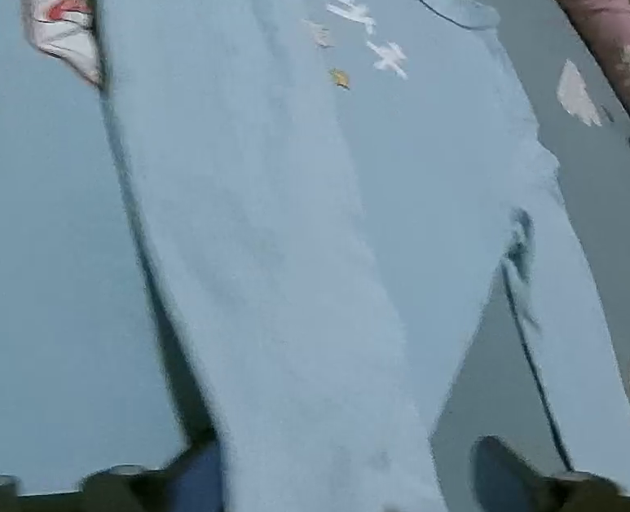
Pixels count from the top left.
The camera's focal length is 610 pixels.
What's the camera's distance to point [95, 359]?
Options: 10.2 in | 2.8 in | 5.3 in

5.3 in

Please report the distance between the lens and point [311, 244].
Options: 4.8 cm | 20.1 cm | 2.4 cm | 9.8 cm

20.1 cm

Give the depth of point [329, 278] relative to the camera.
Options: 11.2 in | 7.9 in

7.9 in

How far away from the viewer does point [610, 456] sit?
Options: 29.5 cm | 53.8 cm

29.5 cm

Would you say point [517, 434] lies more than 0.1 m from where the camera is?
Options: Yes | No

Yes

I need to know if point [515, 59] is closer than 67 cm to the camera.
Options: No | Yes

Yes

